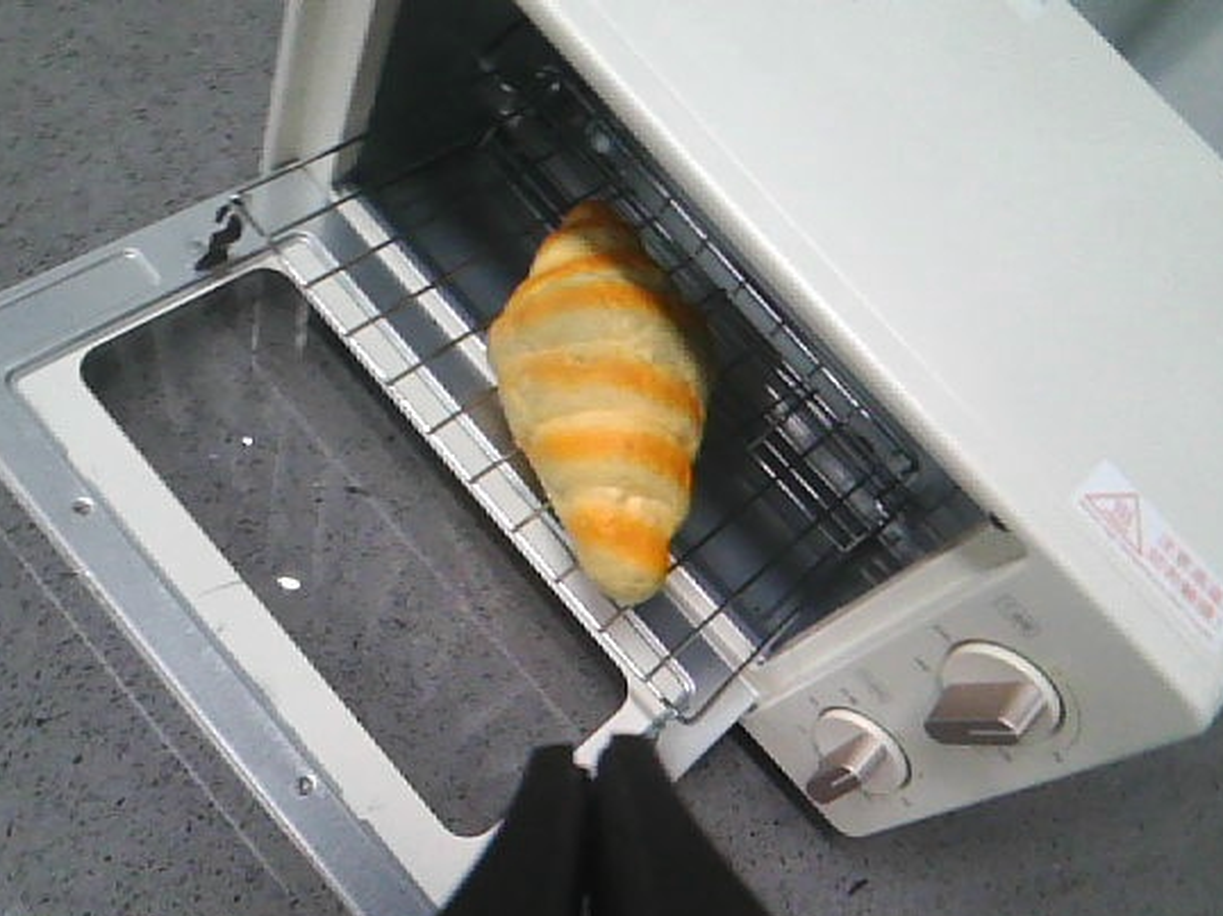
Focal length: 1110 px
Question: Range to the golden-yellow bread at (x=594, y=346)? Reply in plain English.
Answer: Along the camera's viewing axis, the golden-yellow bread at (x=594, y=346) is 37.9 cm out.

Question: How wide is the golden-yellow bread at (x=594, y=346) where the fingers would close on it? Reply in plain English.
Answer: The true width of the golden-yellow bread at (x=594, y=346) is 7.1 cm.

